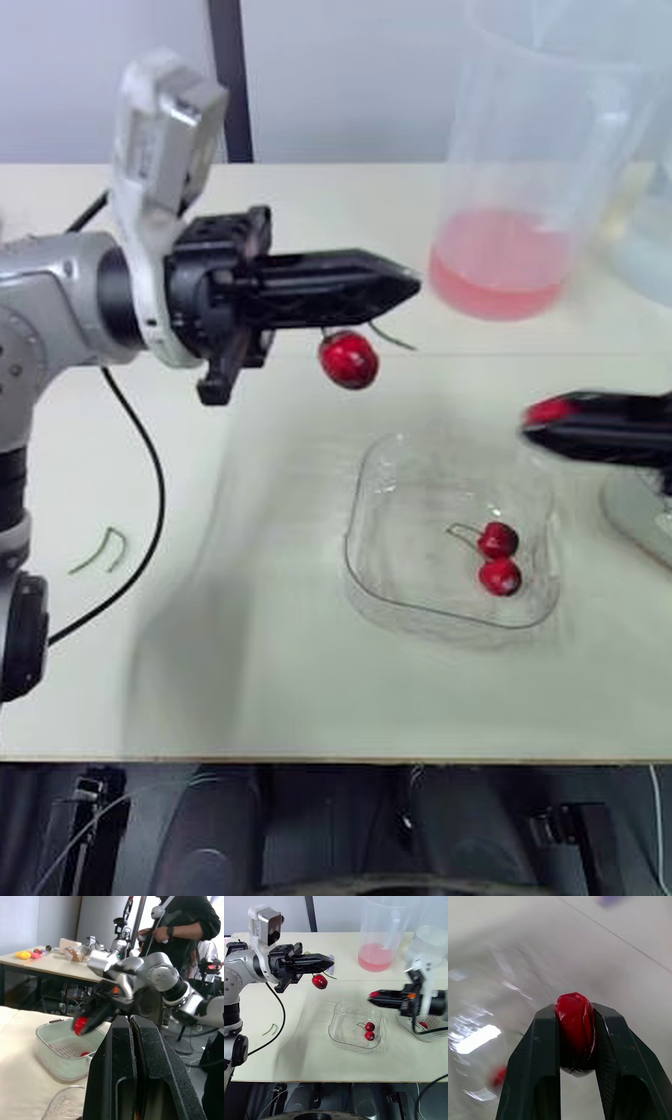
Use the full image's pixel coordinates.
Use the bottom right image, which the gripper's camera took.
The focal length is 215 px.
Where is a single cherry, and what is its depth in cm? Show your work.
Pixel: (574, 1029)
Opposite edges: (572, 993), (582, 1071)
Size in the image = √((582 - 572)² + (1071 - 993)²) = 79 px
Real size ≈ 3.0 cm
Depth = focal length × real size / size in the image = 215 × 3.0 / 79 = 8.2 cm
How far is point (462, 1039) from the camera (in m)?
0.26
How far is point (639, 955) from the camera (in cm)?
30.5
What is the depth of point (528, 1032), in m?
0.07
